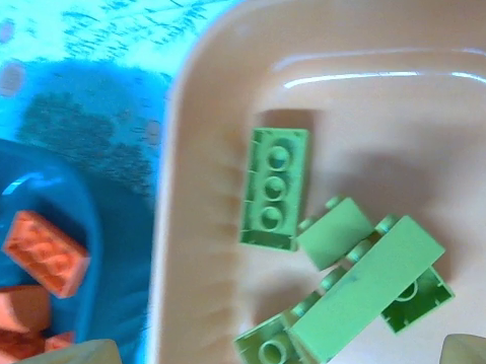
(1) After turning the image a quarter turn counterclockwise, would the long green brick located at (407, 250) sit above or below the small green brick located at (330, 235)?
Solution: above
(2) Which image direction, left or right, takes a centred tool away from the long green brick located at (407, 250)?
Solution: left
